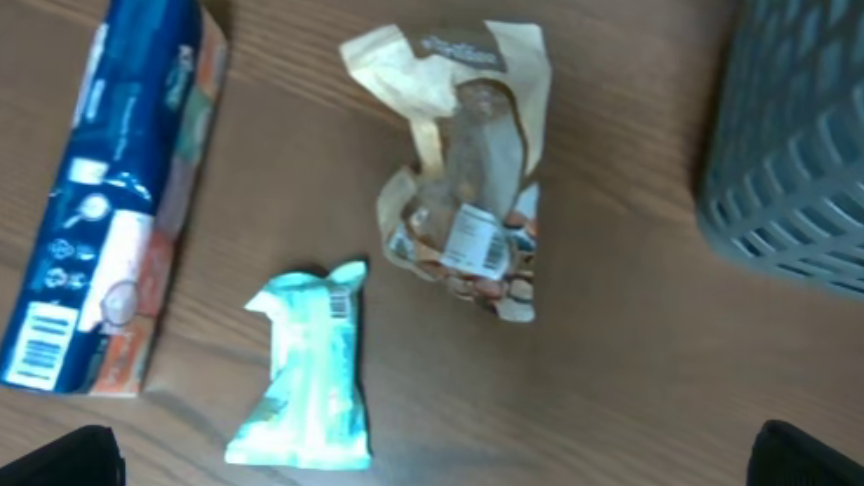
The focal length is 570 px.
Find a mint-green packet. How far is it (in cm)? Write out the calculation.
Location: (307, 384)
Opposite edges: (298, 270), (298, 467)
Span in pixels = 467 - 270 = 197 px
Physical span ≈ 12.1 cm
Distance from the camera = focal length × physical span / span in pixels = 570 × 12.1 / 197 = 35.0 cm
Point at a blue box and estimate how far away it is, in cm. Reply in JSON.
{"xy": [108, 208], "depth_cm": 33.2}
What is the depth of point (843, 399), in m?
0.362
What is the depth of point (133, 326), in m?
0.346
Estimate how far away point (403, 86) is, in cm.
36.7
